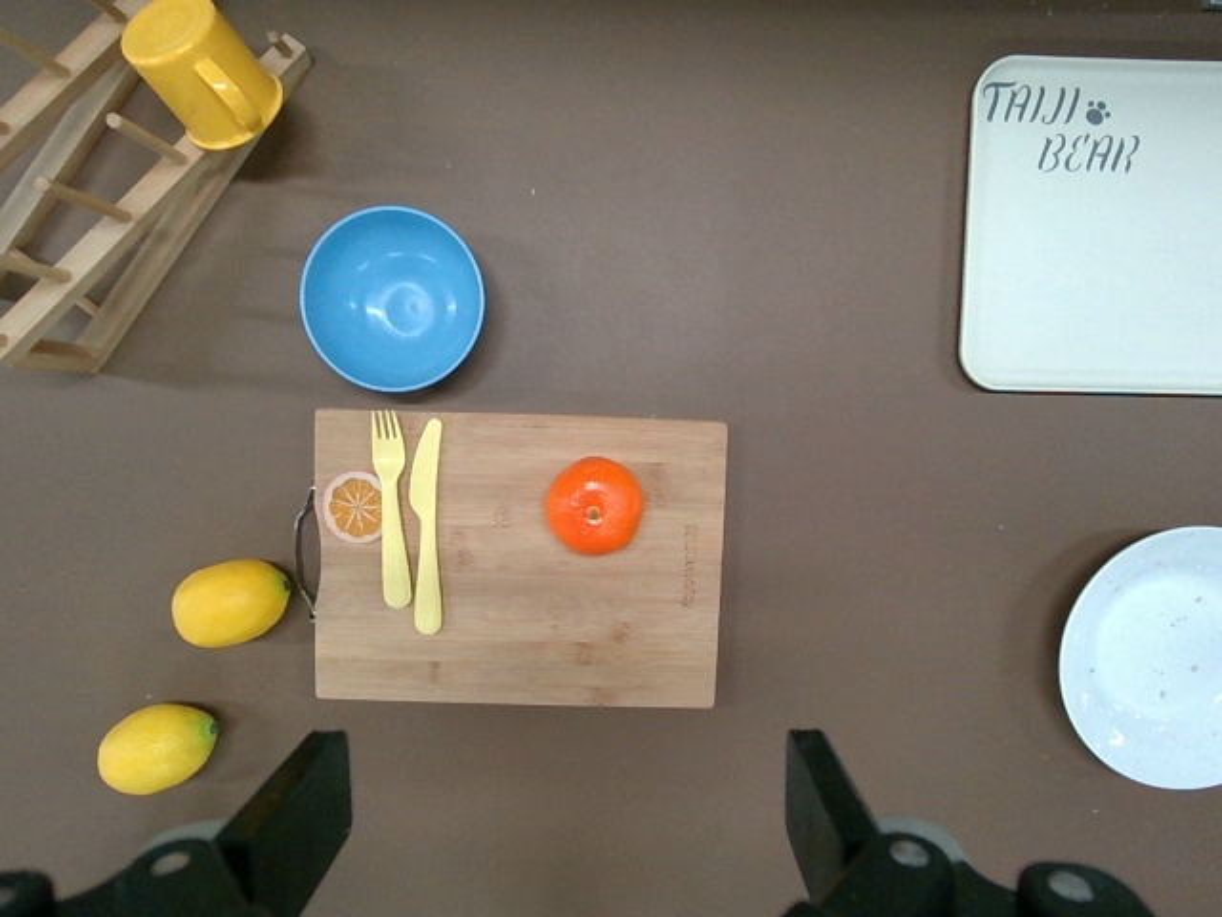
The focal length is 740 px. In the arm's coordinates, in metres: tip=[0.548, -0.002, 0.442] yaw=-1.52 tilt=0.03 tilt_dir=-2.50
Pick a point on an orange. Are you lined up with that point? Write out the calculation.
Orange: pixel (592, 507)
Where the gripper would land: (594, 492)
Offset right in the image ≈ -0.002 m
Offset up in the image ≈ -0.011 m
Image right, in the arm's axes = (cos(yaw), sin(yaw)) = (cos(-1.52), sin(-1.52)) = (0.051, -0.999)
Image up, in the arm's axes = (-sin(yaw), cos(yaw)) = (0.999, 0.051)
Move = offset right × image right + offset up × image up = -0.002 × (0.051, -0.999) + (-0.011) × (0.999, 0.051) = (-0.011, 0.001) m
New position = tip + move = (0.548, -0.002) + (-0.011, 0.001) = (0.537, -0.001) m
Distance to move = √((-0.011)² + 0.001²) = 0.011 m
Lined up (within 0.02 m)? 0.011 < 0.02, so yes
